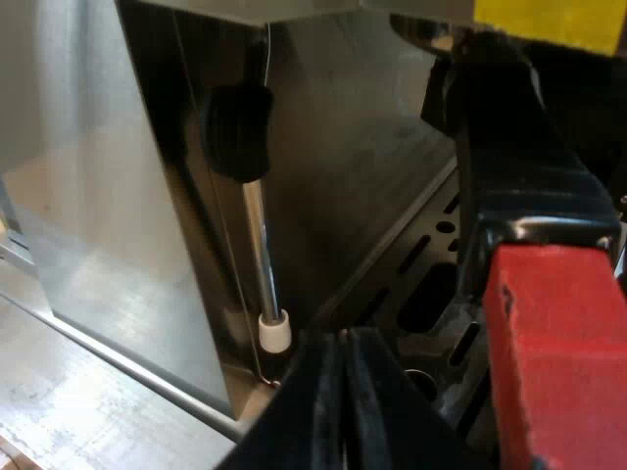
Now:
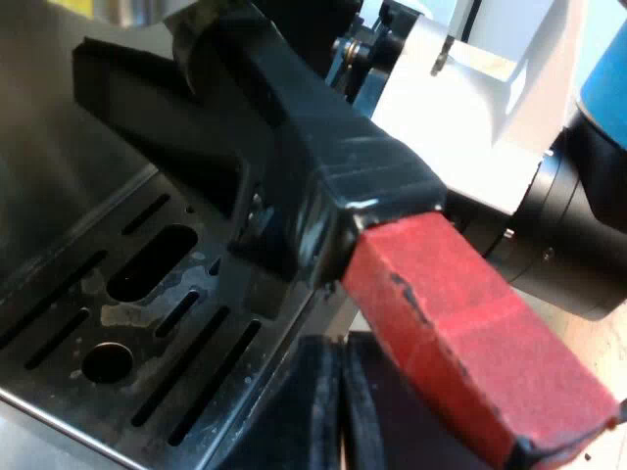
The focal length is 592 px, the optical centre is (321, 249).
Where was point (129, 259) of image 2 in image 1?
[409, 296]
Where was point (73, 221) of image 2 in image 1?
[356, 264]
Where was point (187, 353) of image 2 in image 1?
[484, 381]
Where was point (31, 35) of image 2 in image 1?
[346, 104]
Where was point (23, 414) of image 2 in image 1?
hidden
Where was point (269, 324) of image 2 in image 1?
hidden
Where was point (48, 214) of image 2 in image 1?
[342, 258]
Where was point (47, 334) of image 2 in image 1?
hidden
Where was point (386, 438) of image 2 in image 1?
on the gripper
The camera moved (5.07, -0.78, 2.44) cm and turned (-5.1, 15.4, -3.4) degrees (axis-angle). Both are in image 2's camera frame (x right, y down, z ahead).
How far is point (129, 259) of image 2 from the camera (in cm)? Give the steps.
Match in image 1: (409, 296)
Lens distortion: small
Without the rotation = (409, 296) rotated by (5.1, -15.4, 3.4) degrees = (247, 243)
Shift in x = 247 − 129 = 118 px
Pixels from centre = 247 − 321 = -74 px
Depth = (focal length × move right − pixels from centre × move ahead) ÷ shift = (592 × 5.07 − (-74) × 2.44) ÷ 118 = (3001.44 − (-180.56)) ÷ 118 = 3182 ÷ 118 = 27.0 cm
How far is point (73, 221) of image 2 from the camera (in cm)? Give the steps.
Match in image 1: (356, 264)
Lens distortion: small
Without the rotation = (356, 264) rotated by (5.1, -15.4, 3.4) degrees = (196, 208)
Shift in x = 196 − 73 = 123 px
Pixels from centre = 196 − 321 = -125 px
Depth = (focal length × move right − pixels from centre × move ahead) ÷ shift = (592 × 5.07 − (-125) × 2.44) ÷ 123 = (3001.44 − (-305)) ÷ 123 = 3306.44 ÷ 123 = 26.9 cm
